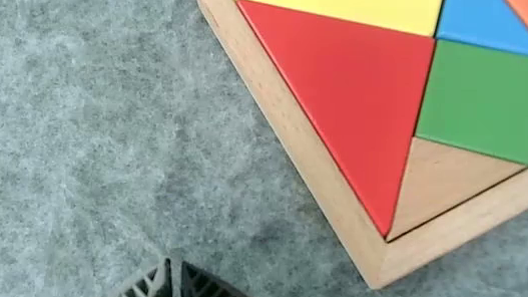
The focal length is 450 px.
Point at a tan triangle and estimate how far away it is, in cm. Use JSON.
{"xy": [444, 176], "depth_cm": 14.3}
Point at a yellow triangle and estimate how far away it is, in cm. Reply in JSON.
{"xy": [399, 2], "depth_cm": 15.5}
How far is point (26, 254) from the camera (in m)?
0.161
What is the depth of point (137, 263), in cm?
15.6
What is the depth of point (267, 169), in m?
0.158
